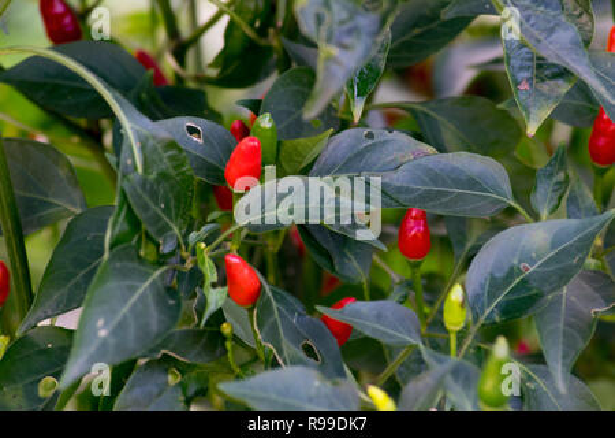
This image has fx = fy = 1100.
real distance the green chili pepper at column 267, row 137 to the green leaf at column 122, row 314 - 10.9 centimeters
the red chili pepper at column 242, row 281 camera range - 41.6 centimeters
viewer distance to the surface at column 376, row 144 - 45.0 centimeters
the small unripe pepper at column 494, row 377 depth estimate - 35.9 centimeters
